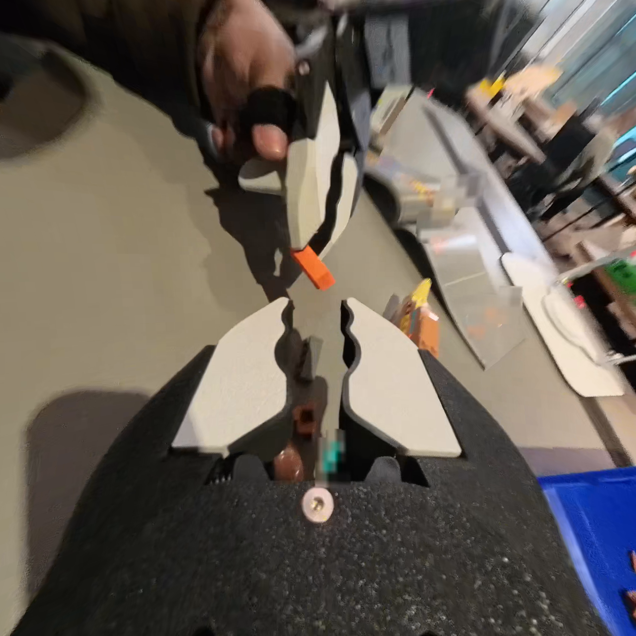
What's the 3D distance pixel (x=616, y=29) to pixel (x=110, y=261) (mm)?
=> Roughly 7750 mm.
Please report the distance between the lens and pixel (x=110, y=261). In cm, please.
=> 16.0 cm, roughly.
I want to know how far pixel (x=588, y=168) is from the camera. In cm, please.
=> That's 268.9 cm.
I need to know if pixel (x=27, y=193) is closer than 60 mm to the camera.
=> no
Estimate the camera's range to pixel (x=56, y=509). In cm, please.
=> Roughly 10.7 cm from the viewpoint.
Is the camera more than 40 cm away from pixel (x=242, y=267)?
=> no
